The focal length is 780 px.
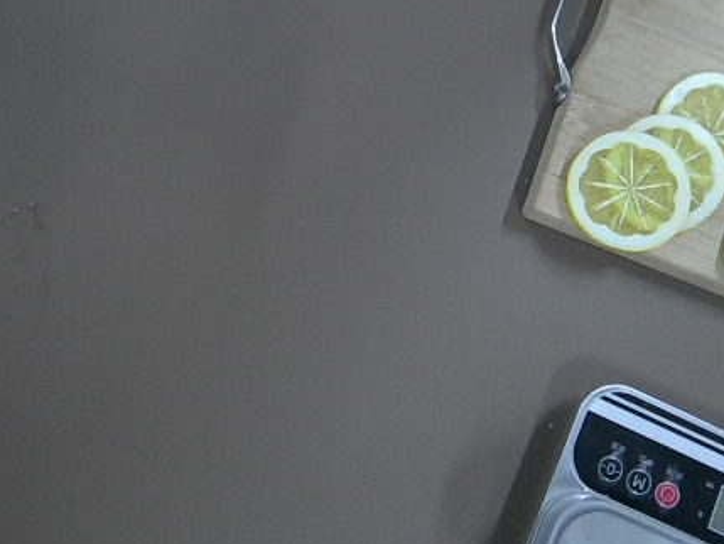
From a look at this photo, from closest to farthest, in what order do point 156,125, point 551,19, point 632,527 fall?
point 632,527
point 156,125
point 551,19

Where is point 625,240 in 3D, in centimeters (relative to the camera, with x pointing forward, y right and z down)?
(38.1, 12.5, -1.5)

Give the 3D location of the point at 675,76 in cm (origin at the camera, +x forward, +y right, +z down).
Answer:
(40.4, 15.7, -9.8)

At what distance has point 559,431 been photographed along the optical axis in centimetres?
38.5

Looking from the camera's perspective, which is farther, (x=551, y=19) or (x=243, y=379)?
(x=551, y=19)

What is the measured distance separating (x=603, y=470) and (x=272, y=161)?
0.213m

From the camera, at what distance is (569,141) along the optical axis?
391 millimetres

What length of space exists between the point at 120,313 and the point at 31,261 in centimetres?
4.9

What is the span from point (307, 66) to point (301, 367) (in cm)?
15.0

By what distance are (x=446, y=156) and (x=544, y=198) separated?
2.06 inches

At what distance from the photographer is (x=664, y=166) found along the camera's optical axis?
38.6cm

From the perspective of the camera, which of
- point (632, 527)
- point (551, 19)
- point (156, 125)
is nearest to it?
point (632, 527)

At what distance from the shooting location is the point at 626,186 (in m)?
0.384

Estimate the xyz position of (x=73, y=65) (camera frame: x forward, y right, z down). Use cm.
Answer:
(37.9, -14.1, -10.1)

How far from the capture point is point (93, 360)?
1.181 feet

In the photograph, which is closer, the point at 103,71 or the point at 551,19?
the point at 103,71

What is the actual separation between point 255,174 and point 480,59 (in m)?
0.130

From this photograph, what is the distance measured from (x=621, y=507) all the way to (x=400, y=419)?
0.105m

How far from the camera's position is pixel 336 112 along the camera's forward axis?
39.3 centimetres

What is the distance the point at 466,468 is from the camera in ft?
1.236

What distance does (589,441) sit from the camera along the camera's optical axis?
365 mm

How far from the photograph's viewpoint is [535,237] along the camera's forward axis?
15.68 inches
